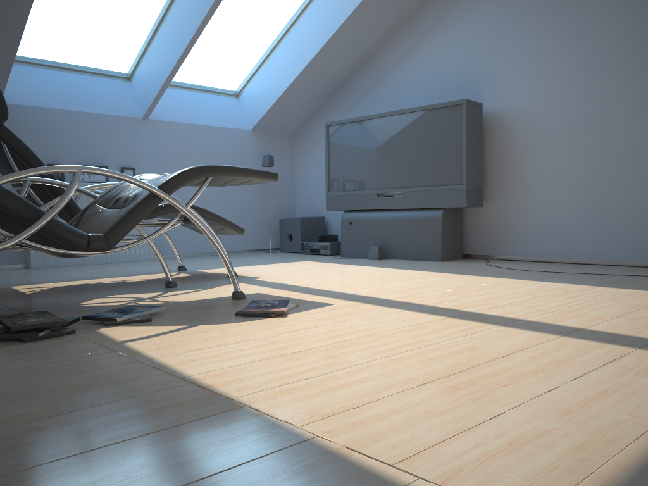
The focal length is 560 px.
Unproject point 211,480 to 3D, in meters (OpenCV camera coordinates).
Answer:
(-0.18, 0.39, 0.92)

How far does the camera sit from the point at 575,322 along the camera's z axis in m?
2.20

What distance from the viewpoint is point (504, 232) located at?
517 centimetres

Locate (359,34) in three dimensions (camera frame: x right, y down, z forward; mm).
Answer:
(374, -2182, 5874)

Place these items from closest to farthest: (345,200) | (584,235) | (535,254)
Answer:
(584,235), (535,254), (345,200)

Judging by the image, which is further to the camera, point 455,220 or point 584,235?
point 455,220

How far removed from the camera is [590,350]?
1.74 m

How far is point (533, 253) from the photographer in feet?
16.3

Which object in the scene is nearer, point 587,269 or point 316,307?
point 316,307

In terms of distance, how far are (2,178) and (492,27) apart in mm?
4424

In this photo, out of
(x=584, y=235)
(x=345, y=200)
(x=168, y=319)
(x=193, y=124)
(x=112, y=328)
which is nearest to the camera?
(x=112, y=328)

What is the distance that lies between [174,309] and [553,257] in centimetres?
344

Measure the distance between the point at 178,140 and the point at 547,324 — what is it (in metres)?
4.96

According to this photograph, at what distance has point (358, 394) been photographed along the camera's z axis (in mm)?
1355

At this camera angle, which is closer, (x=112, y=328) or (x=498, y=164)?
(x=112, y=328)

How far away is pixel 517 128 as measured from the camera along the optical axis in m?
5.02

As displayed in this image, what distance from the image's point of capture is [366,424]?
1.16 meters

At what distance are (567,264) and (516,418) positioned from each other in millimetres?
3799

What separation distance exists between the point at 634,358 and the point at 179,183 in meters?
2.08

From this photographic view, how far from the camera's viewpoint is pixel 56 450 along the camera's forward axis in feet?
3.47

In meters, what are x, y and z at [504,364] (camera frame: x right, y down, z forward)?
(0.52, 0.35, 1.61)

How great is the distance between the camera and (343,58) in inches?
243

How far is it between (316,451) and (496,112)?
15.5ft
